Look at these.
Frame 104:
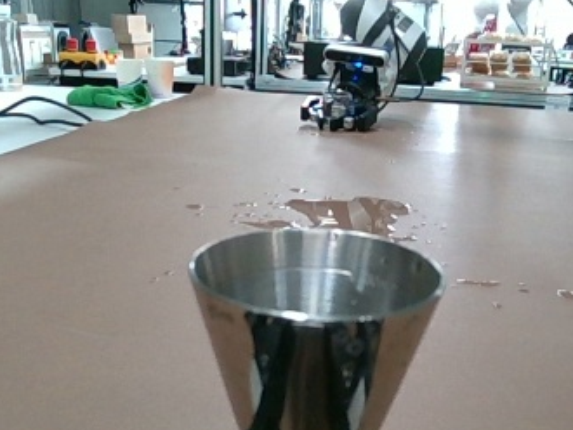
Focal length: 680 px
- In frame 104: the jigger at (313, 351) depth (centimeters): 10.8
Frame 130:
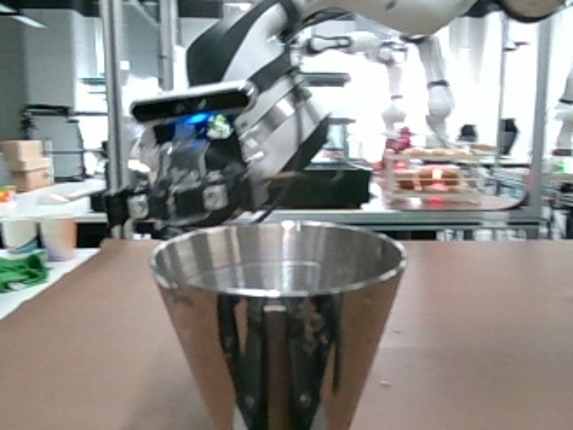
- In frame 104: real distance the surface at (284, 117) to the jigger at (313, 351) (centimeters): 122.3
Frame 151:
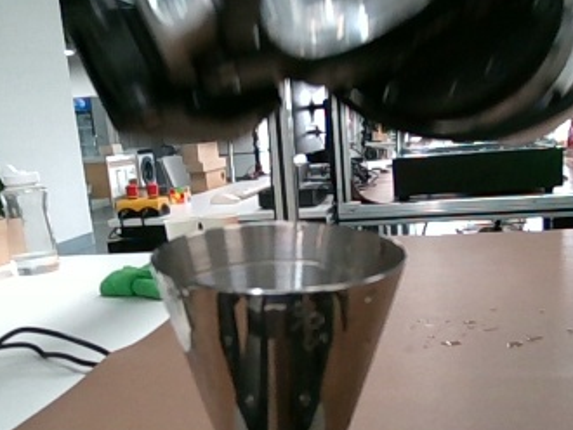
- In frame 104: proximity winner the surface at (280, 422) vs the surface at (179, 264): surface at (280, 422)
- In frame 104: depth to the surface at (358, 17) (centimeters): 131.7
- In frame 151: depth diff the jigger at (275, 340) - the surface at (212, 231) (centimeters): -3.3
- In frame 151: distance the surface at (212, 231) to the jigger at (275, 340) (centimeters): 3.9
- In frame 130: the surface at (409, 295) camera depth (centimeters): 100.6
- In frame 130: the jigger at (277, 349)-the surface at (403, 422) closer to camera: jigger at (277, 349)
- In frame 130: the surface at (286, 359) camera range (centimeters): 10.7
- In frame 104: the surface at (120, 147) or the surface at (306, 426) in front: surface at (306, 426)
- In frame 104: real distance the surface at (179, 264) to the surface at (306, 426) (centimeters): 36.8
